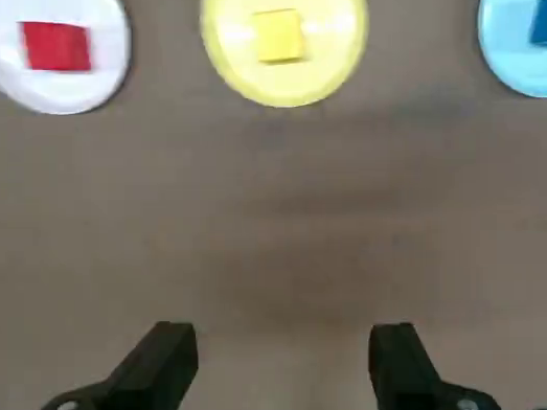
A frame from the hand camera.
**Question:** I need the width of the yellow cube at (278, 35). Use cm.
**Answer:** 4.9 cm.

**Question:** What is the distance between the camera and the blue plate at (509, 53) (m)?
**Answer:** 0.480 m.

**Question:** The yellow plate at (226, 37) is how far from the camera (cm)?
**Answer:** 47.3 cm.

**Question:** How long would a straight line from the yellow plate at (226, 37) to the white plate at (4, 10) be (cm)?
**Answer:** 25.7 cm.

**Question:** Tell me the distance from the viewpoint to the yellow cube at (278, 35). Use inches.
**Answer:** 16.9 in.

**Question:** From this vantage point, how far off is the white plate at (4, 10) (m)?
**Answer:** 0.465 m.

